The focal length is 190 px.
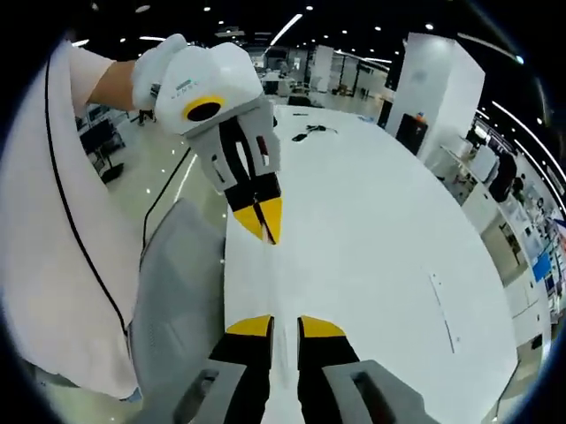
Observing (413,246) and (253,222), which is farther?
(413,246)

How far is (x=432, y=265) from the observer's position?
45.1 centimetres

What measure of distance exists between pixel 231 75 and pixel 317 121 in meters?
1.289

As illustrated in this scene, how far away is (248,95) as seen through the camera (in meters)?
0.100

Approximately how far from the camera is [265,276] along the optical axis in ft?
1.343

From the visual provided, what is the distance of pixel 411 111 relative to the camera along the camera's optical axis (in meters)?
1.942

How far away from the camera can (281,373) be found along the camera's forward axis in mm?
276

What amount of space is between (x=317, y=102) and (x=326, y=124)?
3.964 m

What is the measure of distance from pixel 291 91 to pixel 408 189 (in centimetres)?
489.0

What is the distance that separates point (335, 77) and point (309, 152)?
590.3 cm

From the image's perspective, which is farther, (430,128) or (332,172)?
(430,128)

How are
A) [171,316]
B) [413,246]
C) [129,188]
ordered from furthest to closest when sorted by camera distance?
[129,188] → [413,246] → [171,316]

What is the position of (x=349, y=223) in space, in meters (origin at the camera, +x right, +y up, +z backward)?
(0.197, 0.010, -0.535)

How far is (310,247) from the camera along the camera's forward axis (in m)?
0.470

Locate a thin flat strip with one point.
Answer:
(442, 309)

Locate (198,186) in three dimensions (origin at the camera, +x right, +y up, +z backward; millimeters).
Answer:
(-1081, 514, -2160)

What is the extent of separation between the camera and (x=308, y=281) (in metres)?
0.410

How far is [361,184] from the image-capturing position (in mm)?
678

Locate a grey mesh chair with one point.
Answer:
[177, 291]
